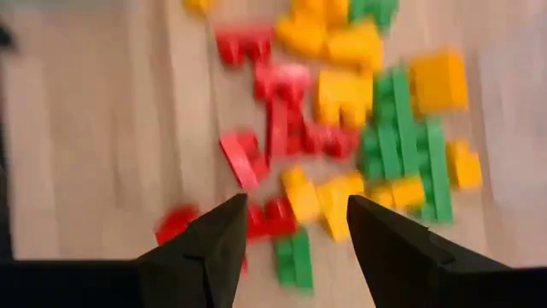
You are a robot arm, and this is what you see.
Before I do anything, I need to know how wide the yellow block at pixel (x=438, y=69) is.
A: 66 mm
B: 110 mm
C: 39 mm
A
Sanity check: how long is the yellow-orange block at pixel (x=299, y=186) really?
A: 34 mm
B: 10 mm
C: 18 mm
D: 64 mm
D
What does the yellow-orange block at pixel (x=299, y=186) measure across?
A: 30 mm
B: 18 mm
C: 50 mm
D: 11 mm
A
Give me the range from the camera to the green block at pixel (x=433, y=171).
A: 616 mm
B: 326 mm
B
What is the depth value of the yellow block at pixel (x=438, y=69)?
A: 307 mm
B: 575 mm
A
